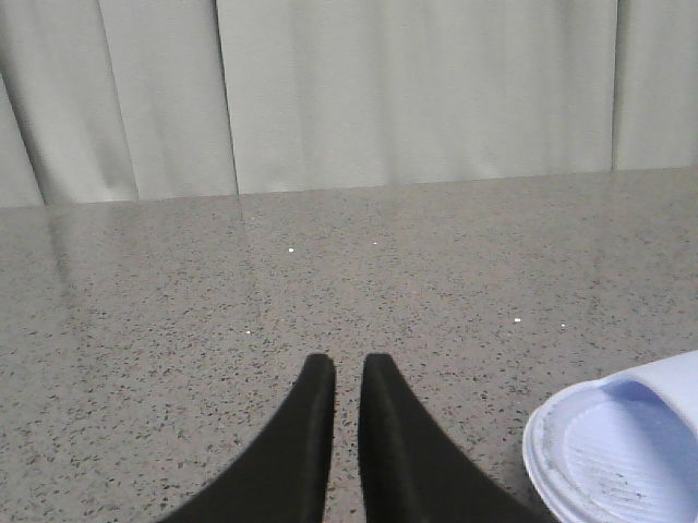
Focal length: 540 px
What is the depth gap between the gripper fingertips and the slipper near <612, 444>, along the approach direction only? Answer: 2.6 in
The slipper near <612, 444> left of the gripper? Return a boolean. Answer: false
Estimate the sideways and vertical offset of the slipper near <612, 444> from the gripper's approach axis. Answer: right: 3.9 in, then down: 2.8 in
